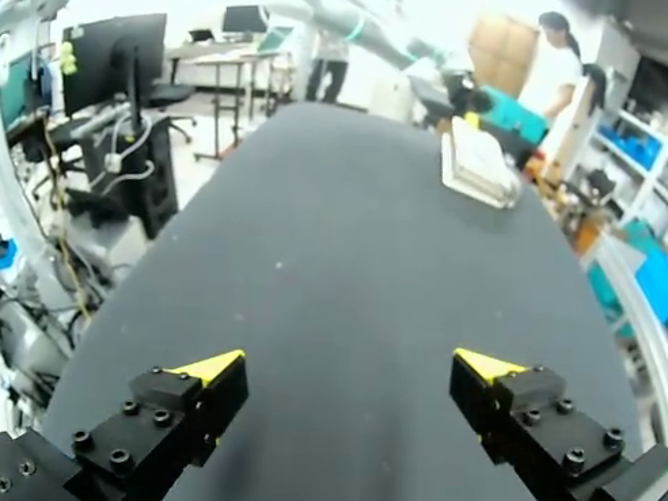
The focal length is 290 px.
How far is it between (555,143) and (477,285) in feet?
11.416

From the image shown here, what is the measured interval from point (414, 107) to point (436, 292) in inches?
108.70

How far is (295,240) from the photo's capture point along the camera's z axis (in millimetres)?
327

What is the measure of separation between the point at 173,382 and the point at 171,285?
0.679 ft

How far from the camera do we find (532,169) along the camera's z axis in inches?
111.10

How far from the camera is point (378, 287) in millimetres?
299

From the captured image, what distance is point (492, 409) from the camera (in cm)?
6.8

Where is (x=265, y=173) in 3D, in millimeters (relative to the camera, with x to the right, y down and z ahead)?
(-106, -118, 424)

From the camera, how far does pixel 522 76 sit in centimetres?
231.5

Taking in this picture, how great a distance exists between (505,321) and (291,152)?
42.7cm

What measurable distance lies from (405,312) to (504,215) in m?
0.352

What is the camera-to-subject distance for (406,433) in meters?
0.190

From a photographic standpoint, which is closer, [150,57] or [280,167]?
[280,167]

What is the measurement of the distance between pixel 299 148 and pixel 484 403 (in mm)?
506

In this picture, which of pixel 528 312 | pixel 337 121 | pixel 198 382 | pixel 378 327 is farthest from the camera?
pixel 337 121

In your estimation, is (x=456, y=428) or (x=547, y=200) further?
(x=547, y=200)

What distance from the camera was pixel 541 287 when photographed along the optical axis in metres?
0.349

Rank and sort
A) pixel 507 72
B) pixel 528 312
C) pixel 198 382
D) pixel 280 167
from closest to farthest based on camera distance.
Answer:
pixel 198 382 → pixel 528 312 → pixel 280 167 → pixel 507 72

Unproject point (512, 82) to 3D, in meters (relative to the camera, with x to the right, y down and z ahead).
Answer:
(1.993, -1.914, 2.387)

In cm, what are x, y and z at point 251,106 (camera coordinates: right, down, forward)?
(-75.1, -128.7, 229.3)

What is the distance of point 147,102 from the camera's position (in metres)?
1.670

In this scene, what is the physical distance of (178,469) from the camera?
5.5 cm
